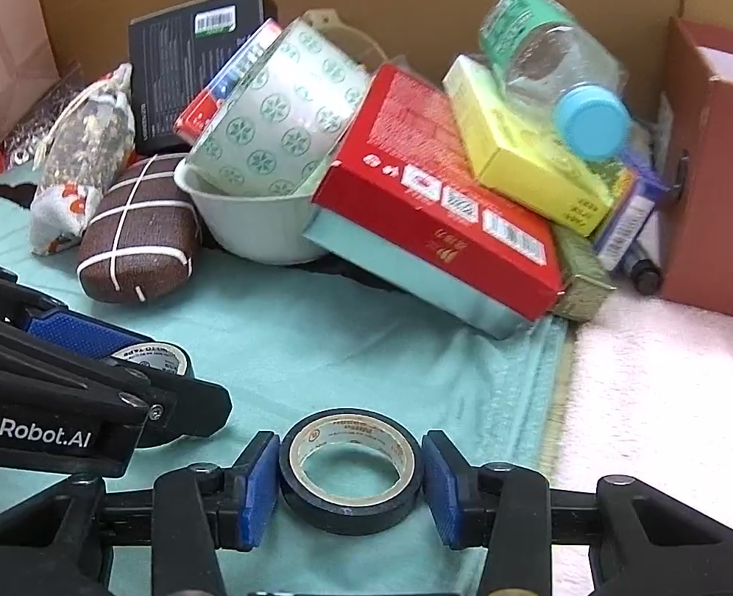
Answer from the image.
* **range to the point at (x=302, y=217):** 24.7 cm.
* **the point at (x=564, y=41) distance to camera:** 22.6 cm.
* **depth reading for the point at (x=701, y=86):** 18.7 cm.
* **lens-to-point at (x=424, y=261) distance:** 20.4 cm.
